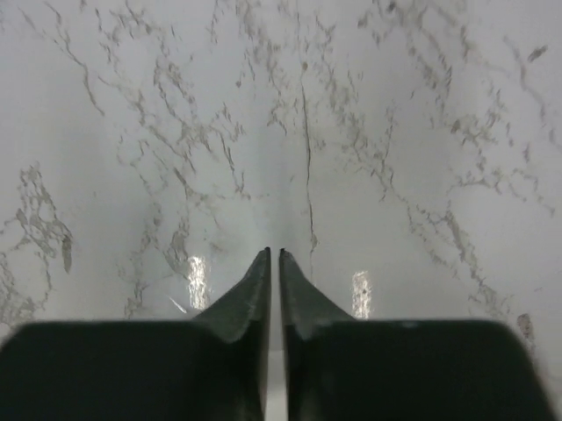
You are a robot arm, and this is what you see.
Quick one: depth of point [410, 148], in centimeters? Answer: 18.2 centimeters, roughly.
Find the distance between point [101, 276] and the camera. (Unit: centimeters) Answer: Looks like 18.6 centimeters.
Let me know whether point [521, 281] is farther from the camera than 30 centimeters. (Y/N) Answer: N
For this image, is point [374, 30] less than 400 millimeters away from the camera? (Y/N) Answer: Y
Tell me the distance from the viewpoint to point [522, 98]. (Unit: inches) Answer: Estimated at 7.1 inches.
